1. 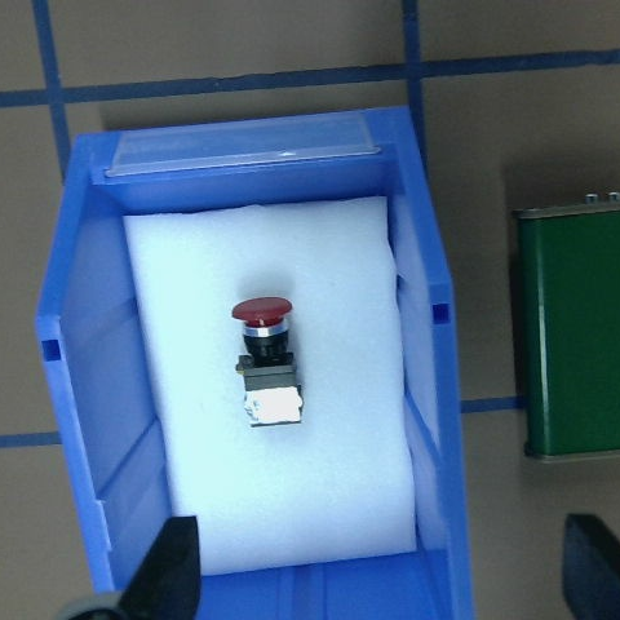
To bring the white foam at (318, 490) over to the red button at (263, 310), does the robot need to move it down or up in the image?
up
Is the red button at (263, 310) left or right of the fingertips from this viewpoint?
left
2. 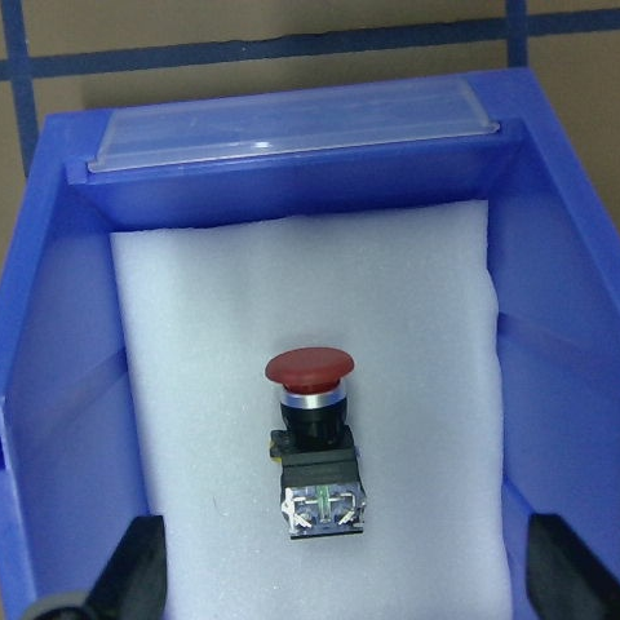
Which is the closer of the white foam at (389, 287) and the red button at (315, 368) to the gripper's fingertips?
red button
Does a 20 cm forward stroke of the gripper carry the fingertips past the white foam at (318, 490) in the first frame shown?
No
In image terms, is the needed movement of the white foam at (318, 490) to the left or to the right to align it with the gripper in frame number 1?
right
